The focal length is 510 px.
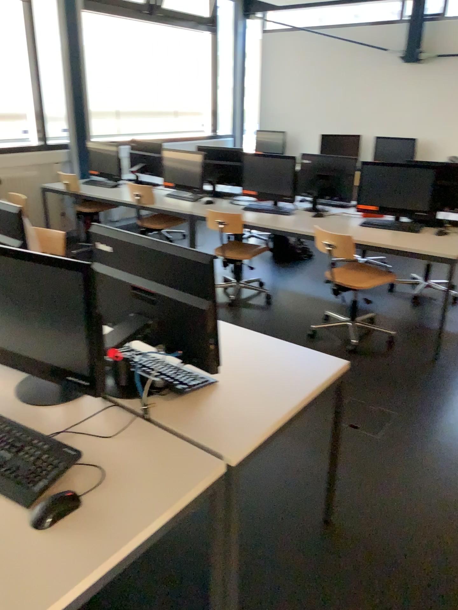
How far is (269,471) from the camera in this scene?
2330 mm

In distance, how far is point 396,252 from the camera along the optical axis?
3529mm

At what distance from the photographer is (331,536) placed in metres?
2.00

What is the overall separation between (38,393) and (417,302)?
10.8 ft

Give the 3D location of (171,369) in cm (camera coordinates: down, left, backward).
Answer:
(23, 18, -162)

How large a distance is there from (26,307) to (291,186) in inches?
135

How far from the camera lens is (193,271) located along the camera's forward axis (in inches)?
58.5

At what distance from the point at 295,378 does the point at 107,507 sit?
0.79 metres

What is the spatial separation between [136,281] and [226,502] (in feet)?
2.38

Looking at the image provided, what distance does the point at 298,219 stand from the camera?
408 centimetres

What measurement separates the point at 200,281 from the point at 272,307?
9.15ft

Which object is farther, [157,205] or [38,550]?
[157,205]

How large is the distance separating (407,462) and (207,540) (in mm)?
1068

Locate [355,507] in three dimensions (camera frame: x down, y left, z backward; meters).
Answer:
(0.89, -0.54, -2.16)

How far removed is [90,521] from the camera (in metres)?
1.11

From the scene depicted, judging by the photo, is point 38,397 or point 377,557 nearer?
point 38,397

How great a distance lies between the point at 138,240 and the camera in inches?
63.8

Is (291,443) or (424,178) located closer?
(291,443)

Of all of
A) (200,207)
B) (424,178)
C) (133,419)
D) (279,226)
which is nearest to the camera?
(133,419)

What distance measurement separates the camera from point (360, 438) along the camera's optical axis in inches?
103

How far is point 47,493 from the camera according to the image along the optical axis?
1167 millimetres

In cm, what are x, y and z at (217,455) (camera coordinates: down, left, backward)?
(41, 3, -134)

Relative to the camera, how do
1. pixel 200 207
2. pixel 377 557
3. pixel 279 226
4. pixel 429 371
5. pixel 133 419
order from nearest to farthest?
1. pixel 133 419
2. pixel 377 557
3. pixel 429 371
4. pixel 279 226
5. pixel 200 207
